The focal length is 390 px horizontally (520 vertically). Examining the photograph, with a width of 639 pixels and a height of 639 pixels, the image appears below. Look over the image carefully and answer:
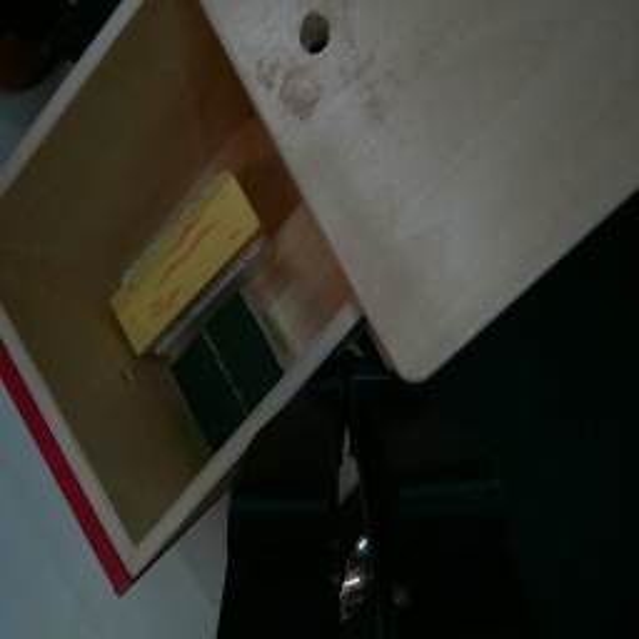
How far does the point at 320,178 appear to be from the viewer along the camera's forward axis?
96 millimetres

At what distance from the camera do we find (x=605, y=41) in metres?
0.090

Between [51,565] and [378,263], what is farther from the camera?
[51,565]

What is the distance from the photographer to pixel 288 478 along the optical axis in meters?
0.074

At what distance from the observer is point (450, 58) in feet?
0.308

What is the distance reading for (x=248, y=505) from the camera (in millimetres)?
71

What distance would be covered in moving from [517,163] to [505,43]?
22mm

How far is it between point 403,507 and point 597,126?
0.258 ft

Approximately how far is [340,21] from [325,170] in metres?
0.029

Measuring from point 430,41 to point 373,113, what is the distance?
0.063 feet

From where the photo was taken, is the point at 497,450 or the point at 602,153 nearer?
the point at 602,153

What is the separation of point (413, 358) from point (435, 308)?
0.034ft

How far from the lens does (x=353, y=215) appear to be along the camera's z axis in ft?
0.311

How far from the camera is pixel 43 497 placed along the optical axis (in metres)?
0.213

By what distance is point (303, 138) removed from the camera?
0.096 metres

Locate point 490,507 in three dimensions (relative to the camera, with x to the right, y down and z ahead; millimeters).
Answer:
(31, 25, 71)

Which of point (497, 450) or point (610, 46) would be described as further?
point (497, 450)

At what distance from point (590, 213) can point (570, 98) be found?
0.068ft

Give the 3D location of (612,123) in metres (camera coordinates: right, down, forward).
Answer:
(0.067, -0.034, 0.089)

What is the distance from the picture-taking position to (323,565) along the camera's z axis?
7.0 cm

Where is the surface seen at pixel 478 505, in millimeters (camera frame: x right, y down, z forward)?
(29, 25, 71)
